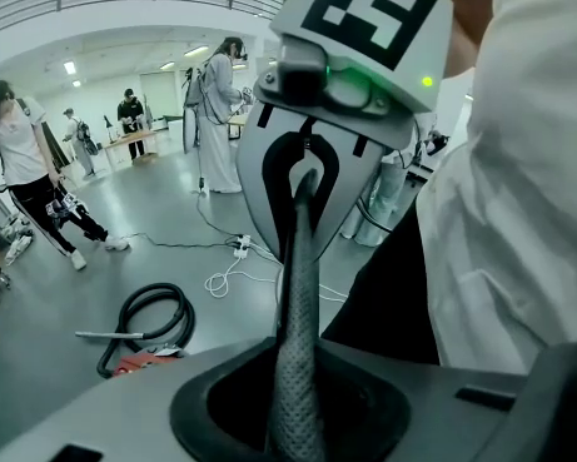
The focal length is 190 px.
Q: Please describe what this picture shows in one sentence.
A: A gripper with a black-and-white marker on its housing is seen up close in a large, bright room with a grey floor, where several people are standing among cables and equipment.
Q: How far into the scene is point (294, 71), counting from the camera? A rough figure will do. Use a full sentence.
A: Relative to the camera, point (294, 71) sits at a depth of 86 millimeters.
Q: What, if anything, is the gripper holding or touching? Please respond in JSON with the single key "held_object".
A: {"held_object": "a long, grey, textured object resembling a hose or sleeve"}
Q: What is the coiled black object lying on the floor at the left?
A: A flexible hose.
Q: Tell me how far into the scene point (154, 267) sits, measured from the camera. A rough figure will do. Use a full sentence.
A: The photo places point (154, 267) at a depth of 1146 millimeters.
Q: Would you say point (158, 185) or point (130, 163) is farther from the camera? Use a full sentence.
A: For point (158, 185) versus point (130, 163), the deeper object is point (130, 163).
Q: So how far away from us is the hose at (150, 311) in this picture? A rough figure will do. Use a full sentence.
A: The distance between the lens and the hose at (150, 311) is 883 millimeters.
